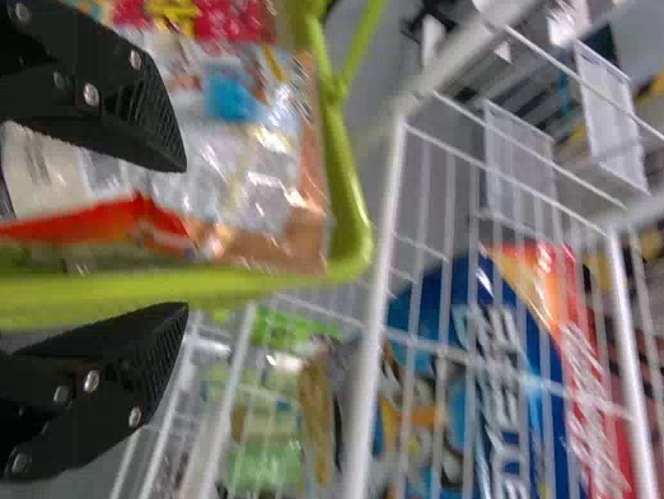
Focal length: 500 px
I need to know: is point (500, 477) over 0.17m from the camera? Yes.
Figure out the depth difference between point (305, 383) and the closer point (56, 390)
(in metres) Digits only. 0.415
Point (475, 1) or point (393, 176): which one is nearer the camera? point (393, 176)
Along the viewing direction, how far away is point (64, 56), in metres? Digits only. 0.115
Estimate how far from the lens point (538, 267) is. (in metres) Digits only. 0.421
